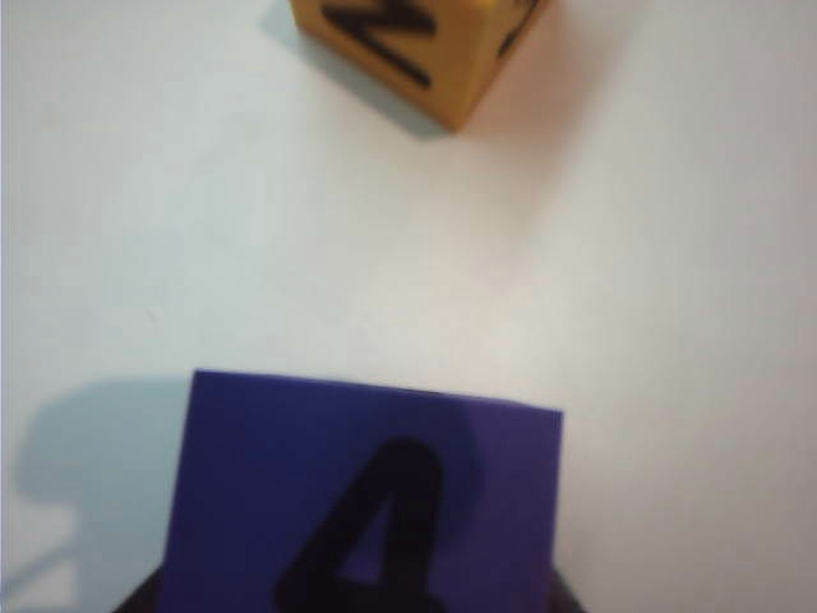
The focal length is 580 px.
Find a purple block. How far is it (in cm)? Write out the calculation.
Location: (329, 497)
Endpoints: (176, 491), (553, 517)
Size in pixels = sqrt((553 - 176)**2 + (517 - 491)**2) = 378 px
Physical size ~ 4.9 cm
Depth = focal length * physical size / size in pixels = 580 * 4.9 / 378 = 7.5 cm
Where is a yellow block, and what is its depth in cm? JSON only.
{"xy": [438, 50], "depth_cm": 12.0}
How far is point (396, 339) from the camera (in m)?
0.143
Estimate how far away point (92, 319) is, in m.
0.139
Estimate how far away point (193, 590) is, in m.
0.073
